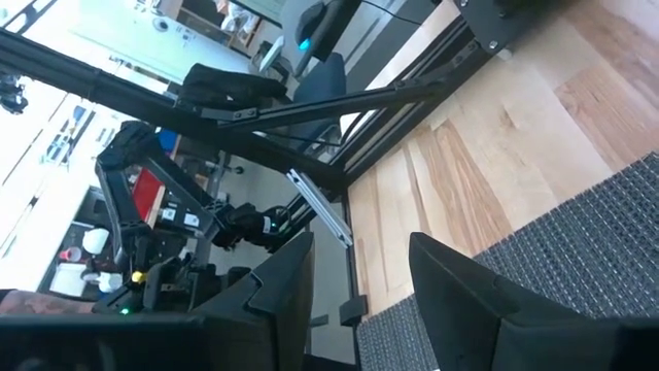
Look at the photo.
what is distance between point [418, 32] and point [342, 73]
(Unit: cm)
around 114.6 cm
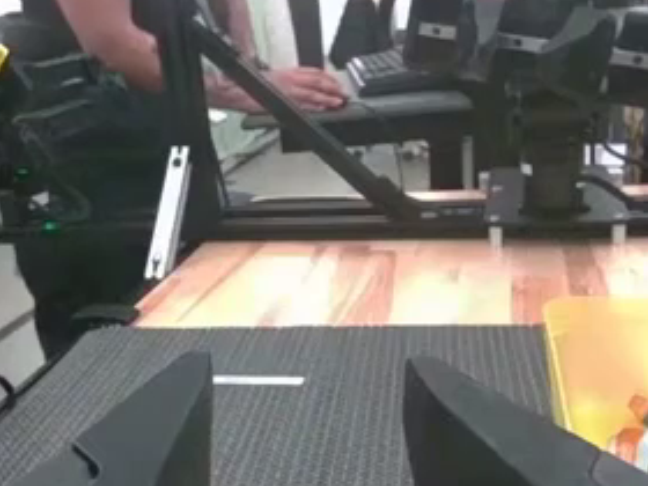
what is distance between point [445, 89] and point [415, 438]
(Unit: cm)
around 120.3 cm
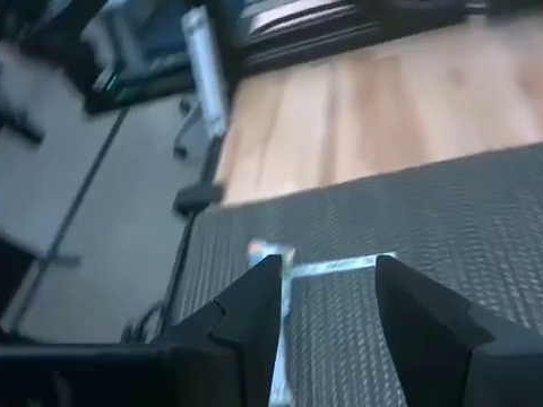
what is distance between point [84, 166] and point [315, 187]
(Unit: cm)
around 217.0 cm
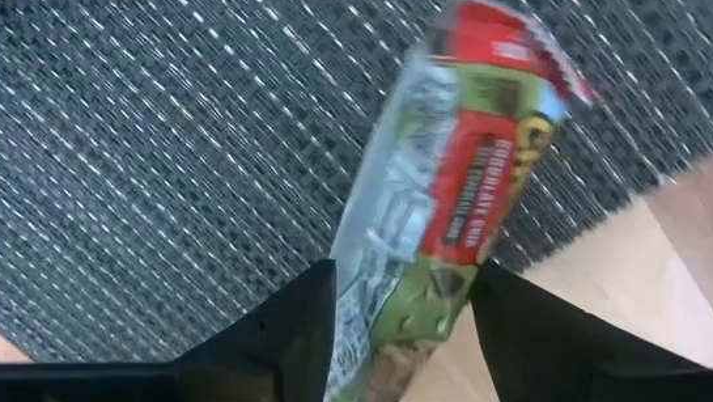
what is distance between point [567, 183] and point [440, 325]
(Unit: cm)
around 4.8 cm
